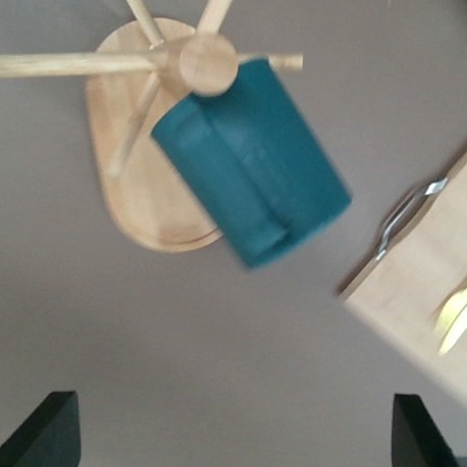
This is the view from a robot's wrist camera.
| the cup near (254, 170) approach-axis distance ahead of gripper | 103 millimetres. |
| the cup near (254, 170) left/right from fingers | Right by 3 millimetres. |
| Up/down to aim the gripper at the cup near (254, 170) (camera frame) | Up. |
